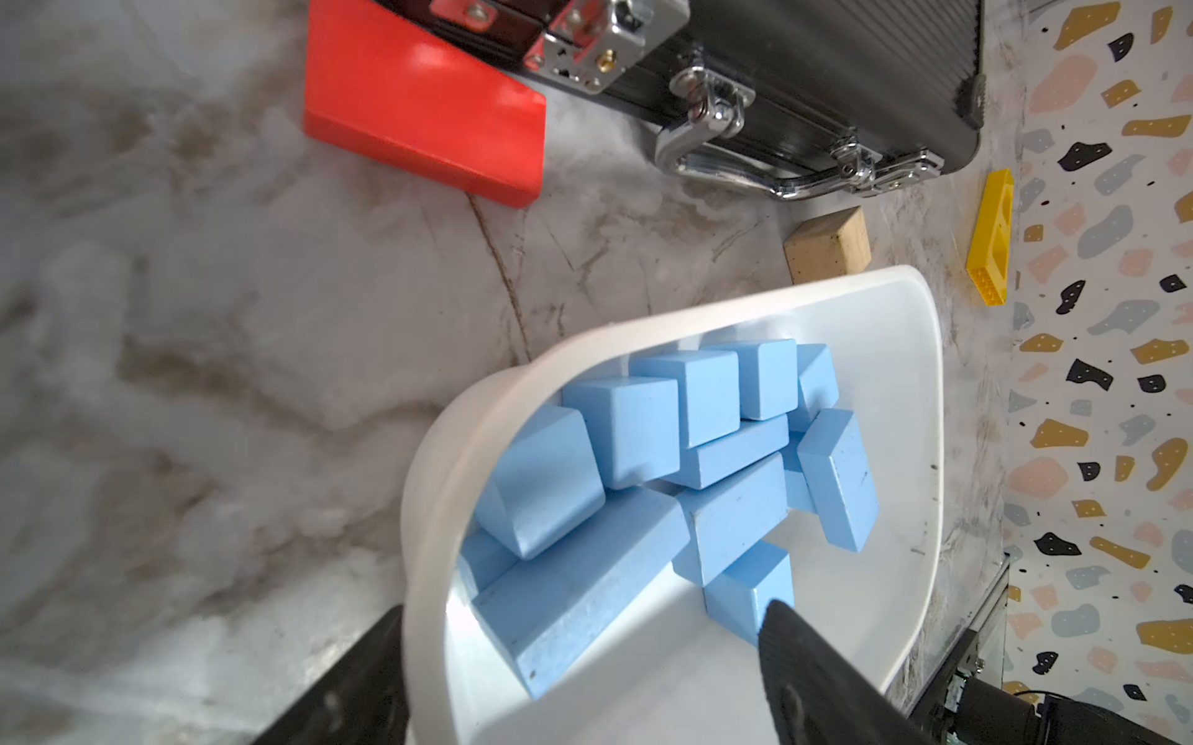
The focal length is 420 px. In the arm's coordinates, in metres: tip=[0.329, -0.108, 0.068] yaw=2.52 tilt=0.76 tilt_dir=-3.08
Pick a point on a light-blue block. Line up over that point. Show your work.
Light-blue block: pixel (544, 611)
Going straight down, the gripper lands at: (563, 599)
Error right in the image ≈ -0.005 m
Error up in the image ≈ -0.002 m
Image right, in the arm's axes = (cos(yaw), sin(yaw)) = (cos(2.52), sin(2.52)) = (-0.813, 0.582)
Image up, in the arm's axes = (-sin(yaw), cos(yaw)) = (-0.582, -0.813)
Move = error right · image right + error up · image up = -0.005 · (-0.813, 0.582) + (-0.002) · (-0.582, -0.813) = (0.005, -0.001) m
New position = tip + move = (0.329, -0.108) + (0.005, -0.001) = (0.334, -0.109) m
Length of the move = √(0.005² + (-0.001)²) = 0.005 m
Already lined up (within 0.02 m)? 0.005 < 0.02, so yes
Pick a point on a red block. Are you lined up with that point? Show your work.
Red block: pixel (412, 104)
Going straight down, the gripper lands at: (563, 599)
Error right in the image ≈ -0.030 m
Error up in the image ≈ 0.115 m
Image right, in the arm's axes = (cos(yaw), sin(yaw)) = (cos(2.52), sin(2.52)) = (-0.813, 0.582)
Image up, in the arm's axes = (-sin(yaw), cos(yaw)) = (-0.582, -0.813)
Move = error right · image right + error up · image up = -0.030 · (-0.813, 0.582) + 0.115 · (-0.582, -0.813) = (-0.043, -0.111) m
New position = tip + move = (0.329, -0.108) + (-0.043, -0.111) = (0.286, -0.219) m
Length of the move = √((-0.043)² + (-0.111)²) = 0.119 m
Lined up (within 0.02 m)? 0.119 ≥ 0.02, so no
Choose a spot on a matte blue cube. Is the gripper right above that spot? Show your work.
Matte blue cube: pixel (627, 407)
Going straight down, the gripper lands at: (563, 599)
Error right in the image ≈ 0.026 m
Error up in the image ≈ 0.043 m
Image right, in the arm's axes = (cos(yaw), sin(yaw)) = (cos(2.52), sin(2.52)) = (-0.813, 0.582)
Image up, in the arm's axes = (-sin(yaw), cos(yaw)) = (-0.582, -0.813)
Move = error right · image right + error up · image up = 0.026 · (-0.813, 0.582) + 0.043 · (-0.582, -0.813) = (-0.046, -0.020) m
New position = tip + move = (0.329, -0.108) + (-0.046, -0.020) = (0.283, -0.128) m
Length of the move = √((-0.046)² + (-0.020)²) = 0.050 m
Lined up (within 0.02 m)? 0.050 ≥ 0.02, so no
